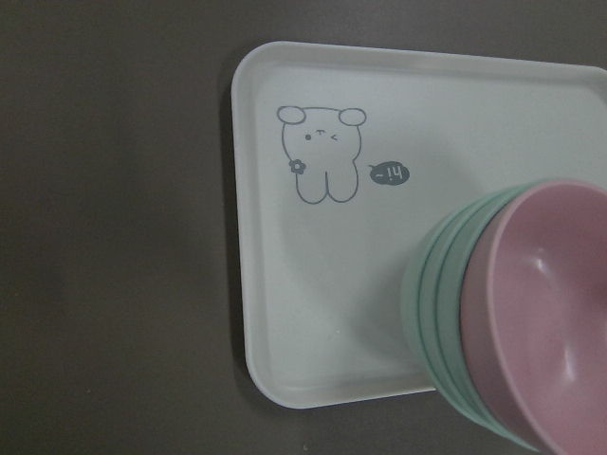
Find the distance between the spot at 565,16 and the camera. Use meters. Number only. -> 0.349
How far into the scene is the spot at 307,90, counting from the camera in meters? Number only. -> 0.284
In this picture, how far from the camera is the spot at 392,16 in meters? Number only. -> 0.307
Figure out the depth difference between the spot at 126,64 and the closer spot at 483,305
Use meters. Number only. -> 0.067
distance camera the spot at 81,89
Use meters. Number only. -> 0.249
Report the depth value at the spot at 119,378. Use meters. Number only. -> 0.241
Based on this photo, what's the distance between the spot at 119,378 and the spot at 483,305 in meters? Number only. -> 0.191
